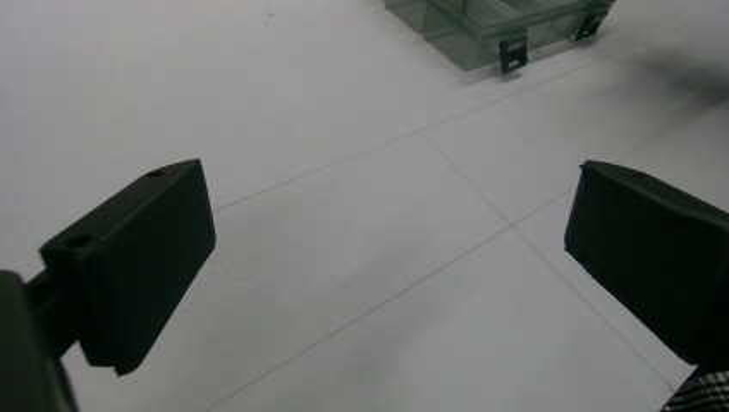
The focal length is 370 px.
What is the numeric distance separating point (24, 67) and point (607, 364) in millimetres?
398

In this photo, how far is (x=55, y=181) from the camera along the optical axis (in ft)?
0.671

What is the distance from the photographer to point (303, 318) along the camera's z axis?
176 mm

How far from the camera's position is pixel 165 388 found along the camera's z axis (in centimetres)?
15.2

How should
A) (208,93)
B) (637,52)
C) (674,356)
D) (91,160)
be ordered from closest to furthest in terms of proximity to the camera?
(674,356) < (91,160) < (208,93) < (637,52)

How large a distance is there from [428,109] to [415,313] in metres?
0.161

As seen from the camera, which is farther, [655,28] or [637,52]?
[655,28]

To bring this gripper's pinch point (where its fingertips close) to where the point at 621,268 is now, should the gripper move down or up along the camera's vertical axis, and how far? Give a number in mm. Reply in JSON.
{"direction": "down", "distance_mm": 18}

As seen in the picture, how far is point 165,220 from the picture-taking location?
0.243ft

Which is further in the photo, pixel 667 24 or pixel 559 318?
pixel 667 24

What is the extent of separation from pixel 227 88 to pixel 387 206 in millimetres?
149

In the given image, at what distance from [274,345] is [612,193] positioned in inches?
5.67

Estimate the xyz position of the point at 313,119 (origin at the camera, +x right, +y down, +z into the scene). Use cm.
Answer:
(-3.5, -6.1, 26.0)

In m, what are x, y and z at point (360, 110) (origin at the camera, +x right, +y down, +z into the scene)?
(-0.003, -0.070, 0.271)

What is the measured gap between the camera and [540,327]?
18.7cm

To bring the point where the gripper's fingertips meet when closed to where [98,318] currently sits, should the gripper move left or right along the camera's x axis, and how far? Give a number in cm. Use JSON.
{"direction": "left", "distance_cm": 4.7}

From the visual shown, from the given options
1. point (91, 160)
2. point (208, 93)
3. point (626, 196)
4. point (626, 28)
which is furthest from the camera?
point (626, 28)

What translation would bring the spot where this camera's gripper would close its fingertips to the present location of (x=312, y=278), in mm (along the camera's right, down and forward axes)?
(-31, 41, 81)

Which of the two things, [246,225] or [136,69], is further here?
[136,69]

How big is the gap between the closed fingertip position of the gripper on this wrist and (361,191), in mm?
119

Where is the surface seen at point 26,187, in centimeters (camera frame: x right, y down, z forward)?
(-18.2, -1.0, 20.0)

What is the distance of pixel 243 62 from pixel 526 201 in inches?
9.12

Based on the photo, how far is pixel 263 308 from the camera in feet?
0.580

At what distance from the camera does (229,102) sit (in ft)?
0.855

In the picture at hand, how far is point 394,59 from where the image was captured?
1.036ft

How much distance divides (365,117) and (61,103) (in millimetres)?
199

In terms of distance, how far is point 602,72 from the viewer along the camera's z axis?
1.122 ft
